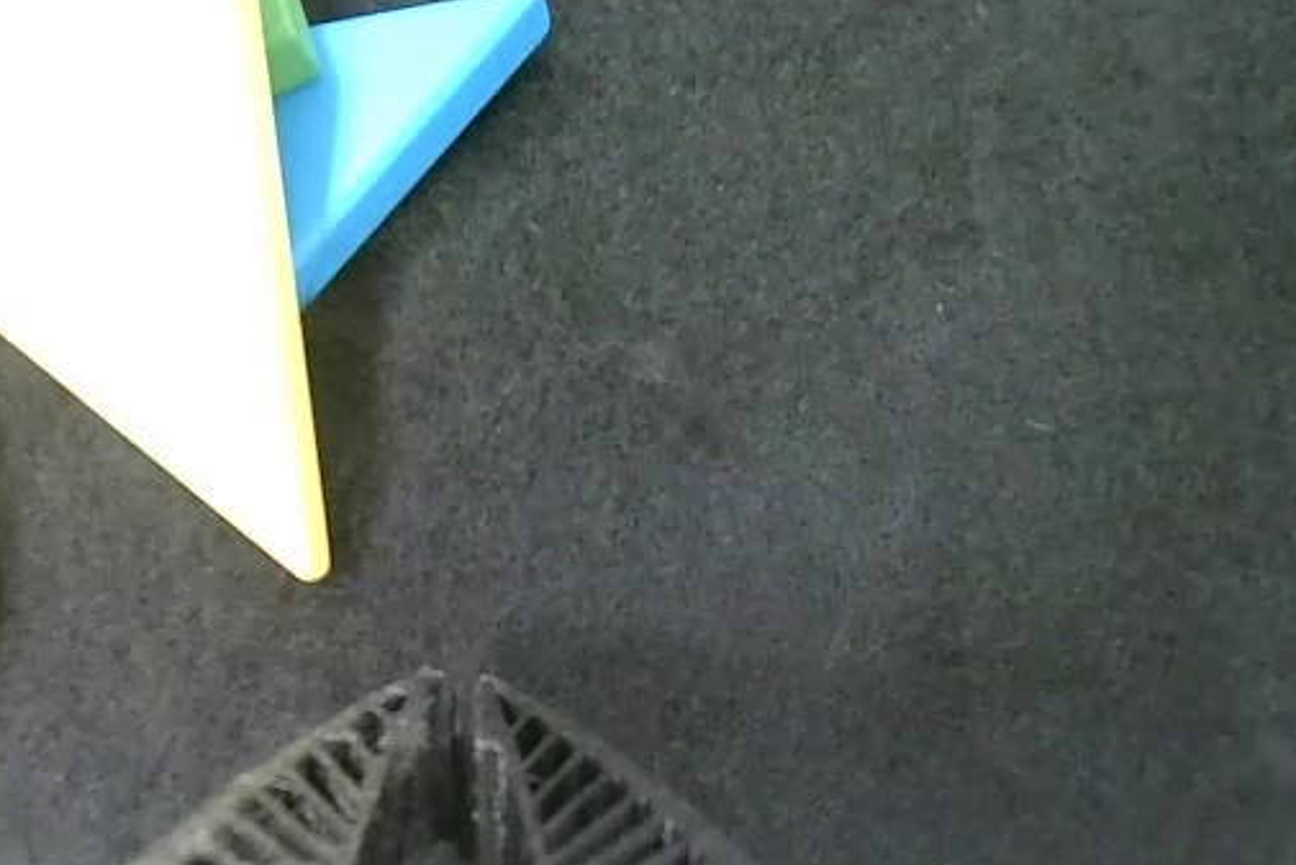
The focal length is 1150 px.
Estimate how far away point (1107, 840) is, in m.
0.14
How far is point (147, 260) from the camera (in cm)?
13.2
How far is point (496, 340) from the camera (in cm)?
14.6
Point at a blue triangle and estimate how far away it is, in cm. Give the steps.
Location: (406, 73)
Edge pixels: (320, 58), (435, 159)
Span in the image = √((435 − 320)² + (159 − 58)²) = 153 px
True span ≈ 1.8 cm
Depth = focal length × true span ÷ span in the image = 1150 × 1.8 ÷ 153 = 13.5 cm
